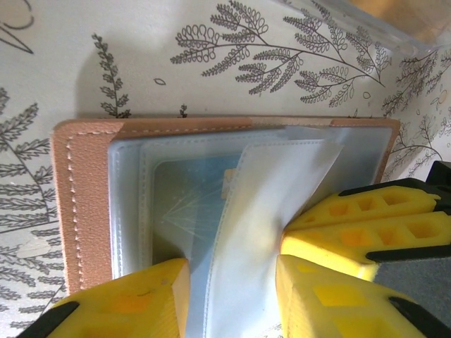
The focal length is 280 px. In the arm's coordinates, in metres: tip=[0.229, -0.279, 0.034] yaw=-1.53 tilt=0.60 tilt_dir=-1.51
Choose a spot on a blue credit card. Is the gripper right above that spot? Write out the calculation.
Blue credit card: at (190, 186)
Spot straight below the gripper: (213, 248)
Gap right in the picture ≈ -0.007 m
Gap up in the picture ≈ 0.028 m
Picture right, in the arm's axes = (cos(yaw), sin(yaw)) = (cos(-1.53), sin(-1.53)) = (0.041, -0.999)
Picture up, in the arm's axes = (-sin(yaw), cos(yaw)) = (0.999, 0.041)
Move = gap right × picture right + gap up × picture up = -0.007 × (0.041, -0.999) + 0.028 × (0.999, 0.041) = (0.028, 0.008) m
Goal = tip + move = (0.229, -0.279) + (0.028, 0.008) = (0.257, -0.271) m
Length of the move = √(0.028² + 0.008²) = 0.029 m
Lined up (within 0.02 m)? 0.029 ≥ 0.02, so no
